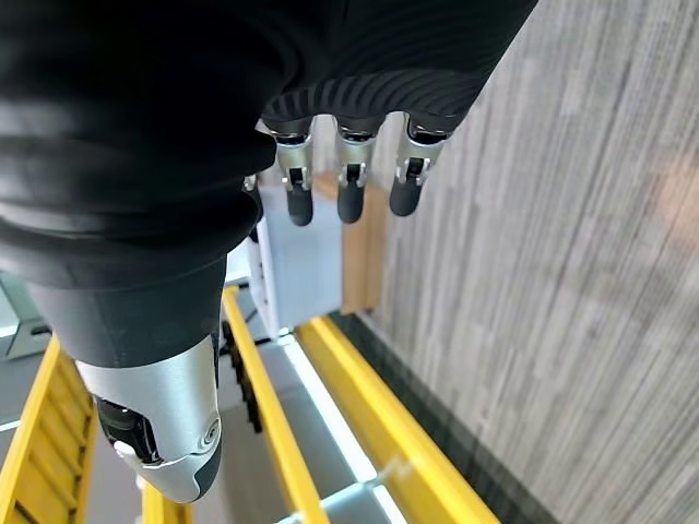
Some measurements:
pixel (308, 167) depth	16.1 centimeters
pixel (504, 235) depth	72.4 centimeters
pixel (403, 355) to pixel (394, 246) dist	41.0 centimeters
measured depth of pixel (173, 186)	5.3 centimeters
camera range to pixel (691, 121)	42.6 centimeters
